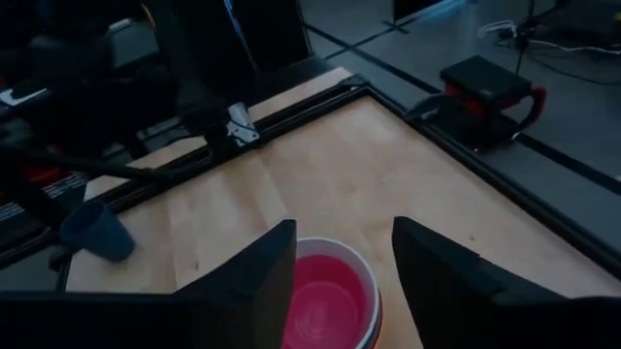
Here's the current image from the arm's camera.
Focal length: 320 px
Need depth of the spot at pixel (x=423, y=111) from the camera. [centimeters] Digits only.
63.0

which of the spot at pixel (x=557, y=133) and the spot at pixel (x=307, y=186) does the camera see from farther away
spot at pixel (x=557, y=133)

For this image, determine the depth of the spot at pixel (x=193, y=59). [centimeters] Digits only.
60.8

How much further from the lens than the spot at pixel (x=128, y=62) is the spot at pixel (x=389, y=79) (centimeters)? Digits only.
152.7

